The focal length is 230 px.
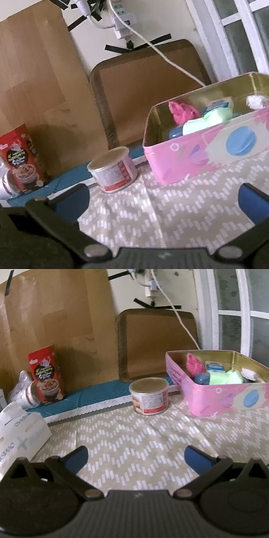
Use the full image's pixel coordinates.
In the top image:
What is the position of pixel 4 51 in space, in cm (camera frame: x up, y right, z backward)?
(24.9, -41.1, -58.8)

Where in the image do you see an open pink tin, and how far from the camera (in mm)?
(233, 145), 297 mm

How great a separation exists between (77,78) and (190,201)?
0.509 m

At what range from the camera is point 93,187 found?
0.432 meters

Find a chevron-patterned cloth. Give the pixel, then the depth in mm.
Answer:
(199, 200), 264 mm

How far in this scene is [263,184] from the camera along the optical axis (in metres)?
0.235

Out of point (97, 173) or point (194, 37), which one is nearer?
point (97, 173)

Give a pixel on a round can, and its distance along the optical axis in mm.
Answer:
(113, 169), 371 mm

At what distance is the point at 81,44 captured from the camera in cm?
63.2

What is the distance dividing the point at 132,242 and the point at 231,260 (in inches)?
8.64

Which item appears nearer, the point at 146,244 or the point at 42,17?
the point at 146,244

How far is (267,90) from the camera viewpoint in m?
0.456

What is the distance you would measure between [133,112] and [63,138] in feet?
0.756

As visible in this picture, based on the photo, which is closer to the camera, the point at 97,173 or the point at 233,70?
the point at 97,173

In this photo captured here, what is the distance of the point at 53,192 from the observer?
498mm

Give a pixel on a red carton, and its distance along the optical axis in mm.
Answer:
(20, 157), 564 mm

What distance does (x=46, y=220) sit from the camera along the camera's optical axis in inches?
2.94

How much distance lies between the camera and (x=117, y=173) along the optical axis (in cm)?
37.3

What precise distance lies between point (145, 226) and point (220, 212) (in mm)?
93

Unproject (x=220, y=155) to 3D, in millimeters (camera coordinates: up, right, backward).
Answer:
(-30, 122, -305)

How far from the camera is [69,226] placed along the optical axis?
0.234 feet
